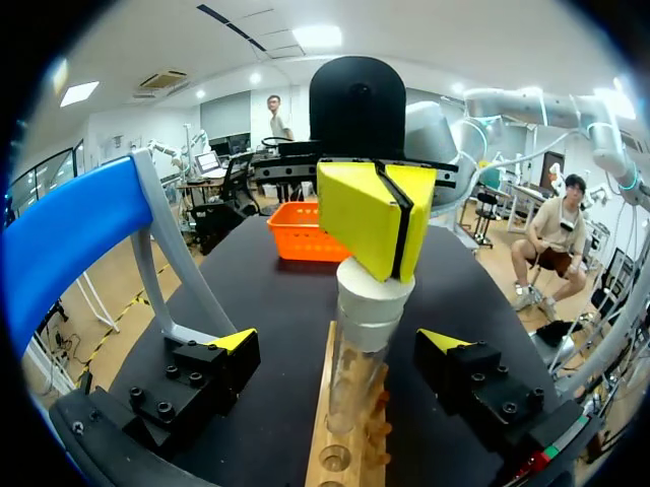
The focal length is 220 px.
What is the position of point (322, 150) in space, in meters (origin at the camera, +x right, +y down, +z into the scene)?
(-0.008, -0.067, 0.128)

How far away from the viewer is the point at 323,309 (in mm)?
343

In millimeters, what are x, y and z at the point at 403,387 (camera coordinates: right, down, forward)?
(85, 166, 221)

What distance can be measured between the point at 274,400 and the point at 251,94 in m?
6.057

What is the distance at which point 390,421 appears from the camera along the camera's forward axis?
182mm

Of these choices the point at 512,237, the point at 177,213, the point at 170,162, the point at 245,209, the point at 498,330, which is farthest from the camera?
the point at 170,162

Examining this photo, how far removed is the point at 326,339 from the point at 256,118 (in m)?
5.773

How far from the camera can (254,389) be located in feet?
0.697

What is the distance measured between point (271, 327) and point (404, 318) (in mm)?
210

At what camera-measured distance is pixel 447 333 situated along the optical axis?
29.2 centimetres

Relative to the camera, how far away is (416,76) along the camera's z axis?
2.962m

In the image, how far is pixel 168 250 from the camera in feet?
0.520

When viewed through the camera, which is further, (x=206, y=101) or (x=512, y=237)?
(x=206, y=101)

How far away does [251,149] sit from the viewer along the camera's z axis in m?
4.834

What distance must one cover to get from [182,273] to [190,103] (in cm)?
656.1

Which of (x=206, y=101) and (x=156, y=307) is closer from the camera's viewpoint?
(x=156, y=307)

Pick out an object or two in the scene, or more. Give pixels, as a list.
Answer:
- white stopper [375,296]
- rack [345,450]
- clear test tube [358,380]

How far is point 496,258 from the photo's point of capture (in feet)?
6.585
